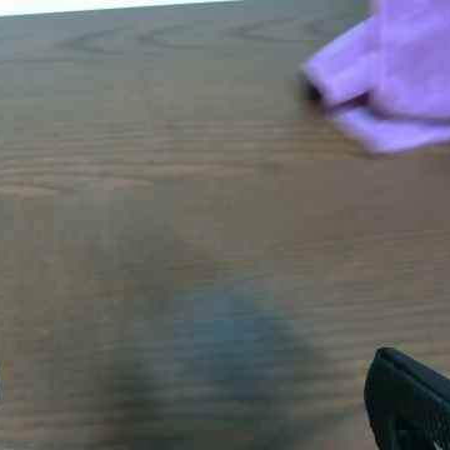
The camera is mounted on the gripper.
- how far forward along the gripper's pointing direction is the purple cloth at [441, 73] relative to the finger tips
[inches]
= 11.2
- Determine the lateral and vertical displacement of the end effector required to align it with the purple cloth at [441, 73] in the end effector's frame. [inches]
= right: 8.6, then up: 1.5
